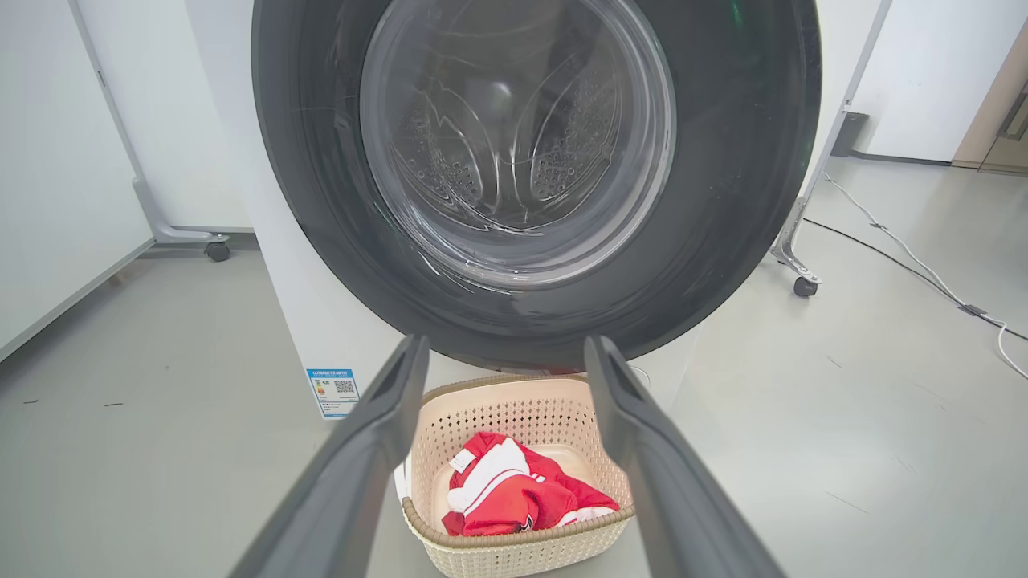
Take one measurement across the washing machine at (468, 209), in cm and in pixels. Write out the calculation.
Real size ≈ 53.3 cm
Opposite edges: (249, 209), (789, 209)
Size in the image = 789 - 249 = 540 px
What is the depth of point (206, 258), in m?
1.11
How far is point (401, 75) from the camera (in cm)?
40.1
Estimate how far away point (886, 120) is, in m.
2.60
